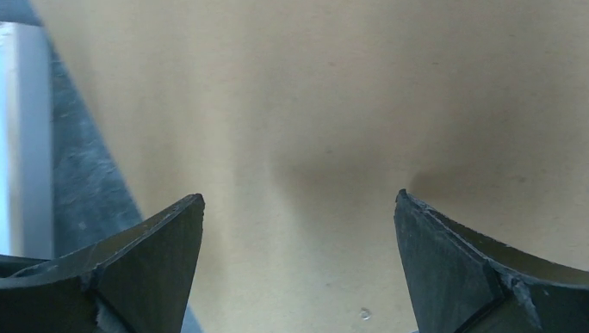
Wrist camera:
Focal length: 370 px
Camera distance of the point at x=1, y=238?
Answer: about 297 millimetres
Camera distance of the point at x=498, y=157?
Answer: about 141 millimetres
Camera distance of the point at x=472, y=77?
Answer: about 141 millimetres
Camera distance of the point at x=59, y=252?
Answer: about 268 millimetres
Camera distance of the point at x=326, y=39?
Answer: about 163 millimetres
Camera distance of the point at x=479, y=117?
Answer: about 142 millimetres
